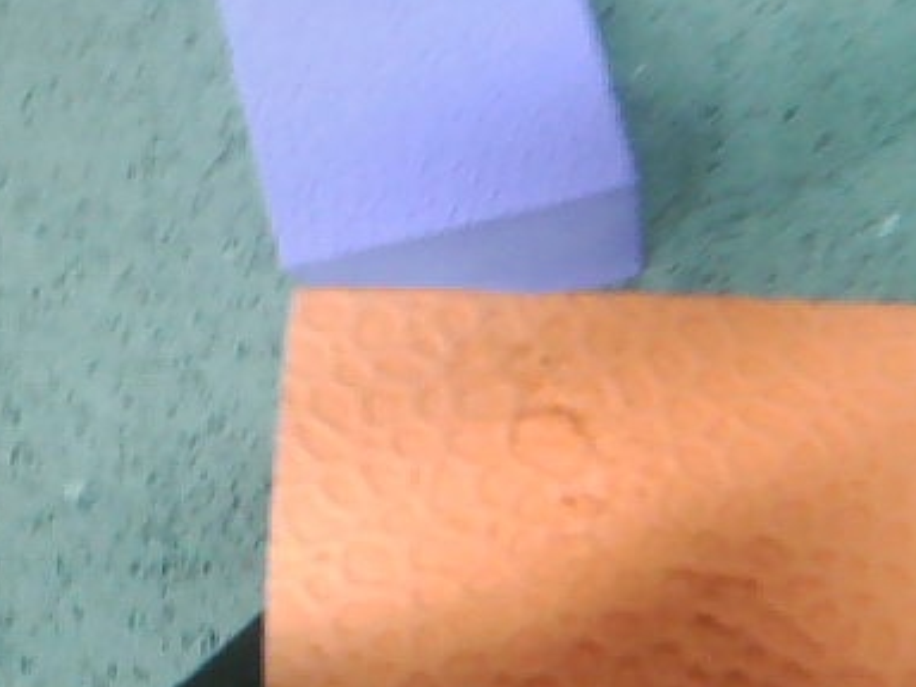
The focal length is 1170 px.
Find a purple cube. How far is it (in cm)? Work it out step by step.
Position in the image: (421, 75)
Opposite edges: (254, 149), (607, 65)
Apparent size = sqrt((607 - 254)**2 + (149 - 65)**2) = 363 px
True size ~ 6.0 cm
Depth = focal length * true size / apparent size = 1170 * 6.0 / 363 = 19.3 cm
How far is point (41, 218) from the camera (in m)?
0.256
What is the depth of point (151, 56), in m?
0.261
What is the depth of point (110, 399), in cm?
24.9
